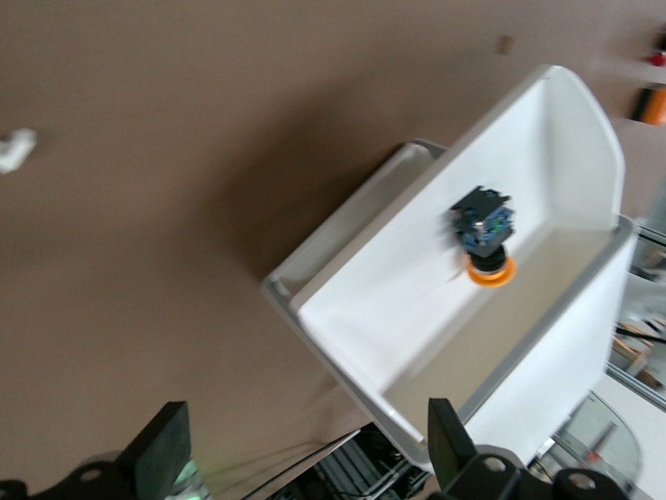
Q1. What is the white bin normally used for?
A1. It is used for holding or storing things.

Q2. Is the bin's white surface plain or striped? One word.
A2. Plain

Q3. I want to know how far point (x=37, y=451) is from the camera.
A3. 425 millimetres

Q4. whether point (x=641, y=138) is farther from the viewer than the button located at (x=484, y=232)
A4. yes

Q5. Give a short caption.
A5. Orange-ringed gadget in a white bin

